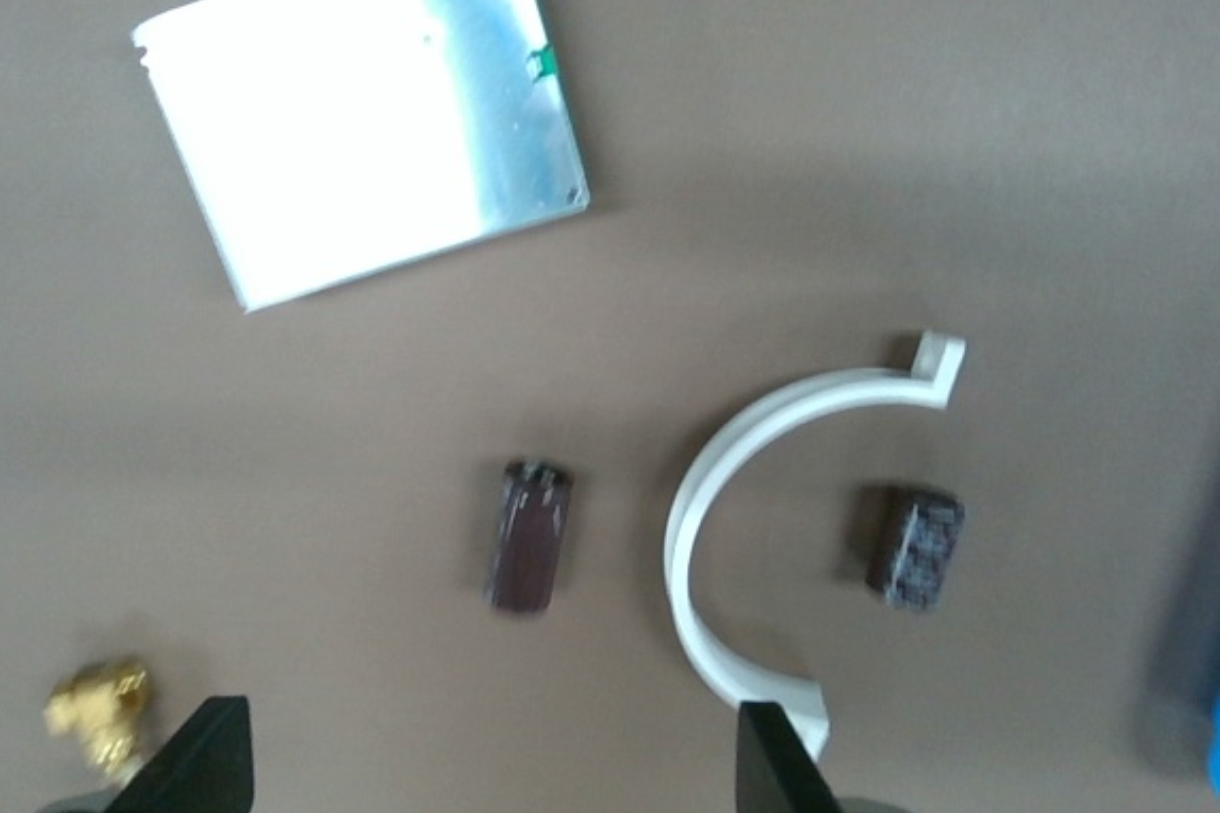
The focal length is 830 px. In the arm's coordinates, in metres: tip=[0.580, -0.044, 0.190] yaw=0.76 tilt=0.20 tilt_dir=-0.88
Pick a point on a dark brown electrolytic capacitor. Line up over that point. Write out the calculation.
Dark brown electrolytic capacitor: pixel (535, 492)
Going straight down, the gripper lands at: (527, 445)
Offset right in the image ~ 0.003 m
Offset up in the image ~ -0.013 m
Image right, in the arm's axes = (cos(yaw), sin(yaw)) = (cos(0.76), sin(0.76)) = (0.725, 0.689)
Image up, in the arm's axes = (-sin(yaw), cos(yaw)) = (-0.689, 0.725)
Move = offset right * image right + offset up * image up = 0.003 * (0.725, 0.689) + (-0.013) * (-0.689, 0.725) = (0.011, -0.007) m
Goal = tip + move = (0.580, -0.044) + (0.011, -0.007) = (0.591, -0.051) m
Length of the move = sqrt(0.011**2 + (-0.007)**2) = 0.013 m
Lined up before moving (within 0.02 m)? 0.013 < 0.02, so yes
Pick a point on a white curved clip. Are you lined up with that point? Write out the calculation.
White curved clip: pixel (925, 386)
Going straight down, the gripper lands at: (527, 445)
Offset right in the image ~ 0.156 m
Offset up in the image ~ 0.030 m
Image right, in the arm's axes = (cos(yaw), sin(yaw)) = (cos(0.76), sin(0.76)) = (0.725, 0.689)
Image up, in the arm's axes = (-sin(yaw), cos(yaw)) = (-0.689, 0.725)
Move = offset right * image right + offset up * image up = 0.156 * (0.725, 0.689) + 0.030 * (-0.689, 0.725) = (0.092, 0.129) m
Goal = tip + move = (0.580, -0.044) + (0.092, 0.129) = (0.672, 0.085) m
Length of the move = sqrt(0.092**2 + 0.129**2) = 0.158 m
Lined up (within 0.02 m)? 0.158 >= 0.02, so no
